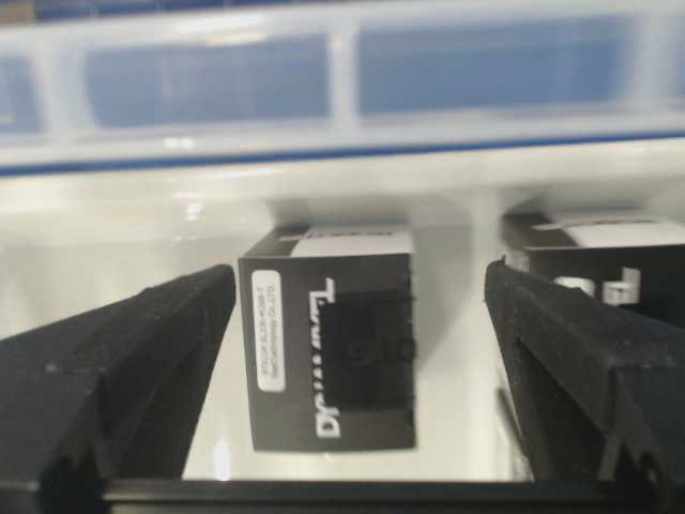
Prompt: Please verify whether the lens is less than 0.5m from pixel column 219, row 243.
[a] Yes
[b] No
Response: a

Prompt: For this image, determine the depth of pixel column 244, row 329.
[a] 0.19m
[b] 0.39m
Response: a

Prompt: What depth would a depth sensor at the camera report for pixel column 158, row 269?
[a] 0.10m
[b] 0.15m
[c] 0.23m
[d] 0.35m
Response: c

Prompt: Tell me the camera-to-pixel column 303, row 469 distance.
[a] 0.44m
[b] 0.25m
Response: b

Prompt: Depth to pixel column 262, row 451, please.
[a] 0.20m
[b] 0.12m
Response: a

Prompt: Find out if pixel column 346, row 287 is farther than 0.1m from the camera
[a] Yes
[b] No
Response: a

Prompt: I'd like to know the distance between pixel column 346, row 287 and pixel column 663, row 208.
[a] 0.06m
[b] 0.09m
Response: b

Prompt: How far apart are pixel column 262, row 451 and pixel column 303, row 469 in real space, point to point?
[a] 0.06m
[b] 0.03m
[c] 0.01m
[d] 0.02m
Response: a

